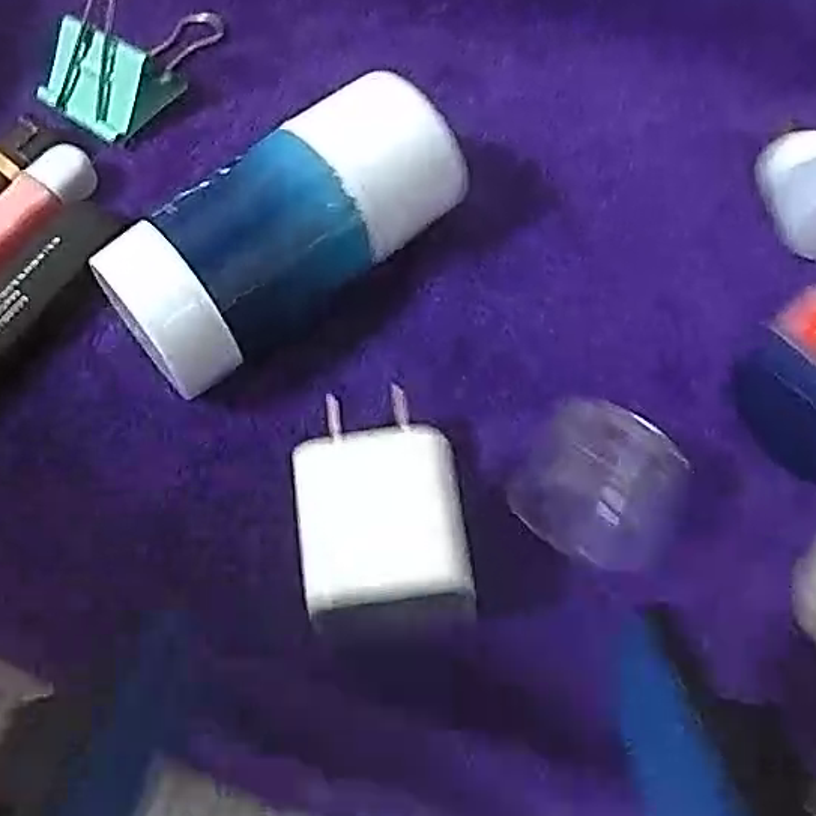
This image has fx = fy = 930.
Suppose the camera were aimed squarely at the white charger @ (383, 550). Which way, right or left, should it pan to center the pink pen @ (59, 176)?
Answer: left
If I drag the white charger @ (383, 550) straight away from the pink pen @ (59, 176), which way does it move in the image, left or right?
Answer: right
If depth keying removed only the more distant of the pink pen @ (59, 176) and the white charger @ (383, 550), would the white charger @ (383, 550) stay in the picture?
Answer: yes
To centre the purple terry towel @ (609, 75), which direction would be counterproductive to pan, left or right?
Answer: left
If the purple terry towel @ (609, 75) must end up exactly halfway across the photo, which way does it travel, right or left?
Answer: left
